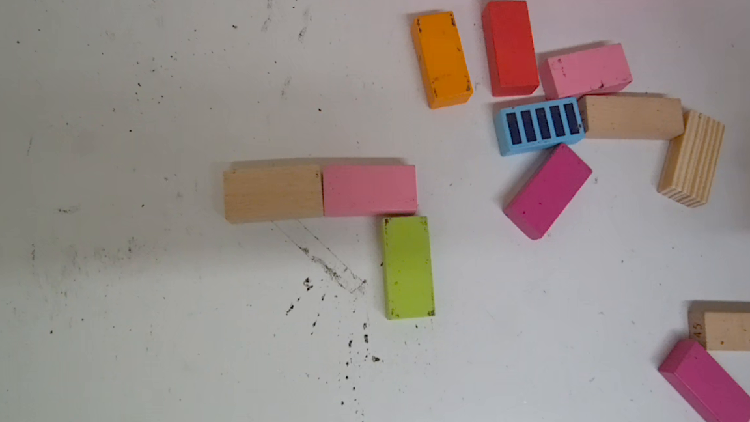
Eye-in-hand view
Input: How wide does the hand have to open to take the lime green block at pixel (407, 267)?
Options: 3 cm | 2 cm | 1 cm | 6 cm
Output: 3 cm
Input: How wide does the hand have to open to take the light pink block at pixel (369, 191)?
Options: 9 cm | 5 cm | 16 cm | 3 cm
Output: 3 cm
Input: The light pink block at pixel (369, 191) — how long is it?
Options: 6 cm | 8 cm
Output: 6 cm
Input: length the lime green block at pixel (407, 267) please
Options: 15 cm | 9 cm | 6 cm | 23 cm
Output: 6 cm
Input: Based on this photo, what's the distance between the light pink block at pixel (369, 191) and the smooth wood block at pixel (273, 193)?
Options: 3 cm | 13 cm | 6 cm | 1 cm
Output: 6 cm
